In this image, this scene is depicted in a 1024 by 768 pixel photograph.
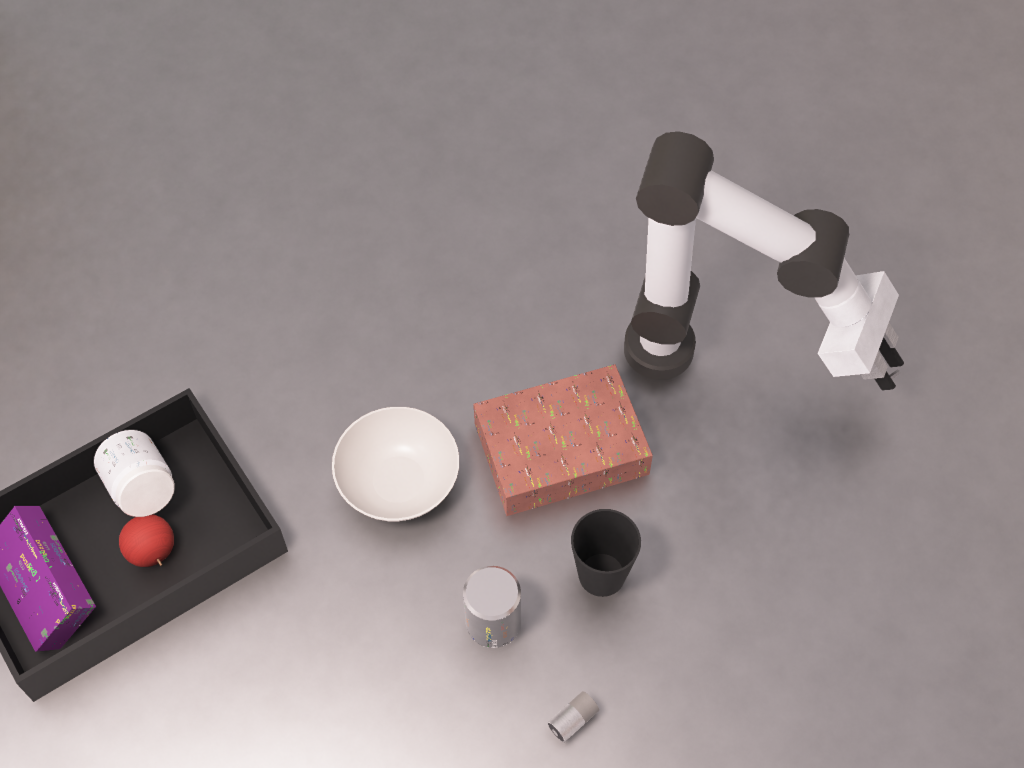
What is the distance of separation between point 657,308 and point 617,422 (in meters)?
0.168

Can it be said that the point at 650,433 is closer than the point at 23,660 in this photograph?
No

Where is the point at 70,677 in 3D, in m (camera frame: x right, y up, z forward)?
(-0.577, -0.384, 1.927)

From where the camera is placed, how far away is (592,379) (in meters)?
2.084

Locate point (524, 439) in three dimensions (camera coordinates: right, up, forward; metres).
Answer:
(0.017, -0.077, 2.037)

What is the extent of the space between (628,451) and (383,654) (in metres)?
0.430

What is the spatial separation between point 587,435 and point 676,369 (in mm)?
187

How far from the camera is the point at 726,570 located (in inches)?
78.90

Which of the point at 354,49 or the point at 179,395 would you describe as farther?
the point at 354,49

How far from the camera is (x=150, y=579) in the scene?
6.561ft

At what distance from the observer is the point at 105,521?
80.43 inches

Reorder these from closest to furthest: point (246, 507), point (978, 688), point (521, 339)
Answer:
1. point (978, 688)
2. point (246, 507)
3. point (521, 339)

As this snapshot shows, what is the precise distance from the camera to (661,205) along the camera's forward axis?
181.0 cm

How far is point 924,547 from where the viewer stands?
2.019m

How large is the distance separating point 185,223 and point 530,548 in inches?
30.19

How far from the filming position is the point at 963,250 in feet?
7.427

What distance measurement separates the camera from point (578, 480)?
6.623ft
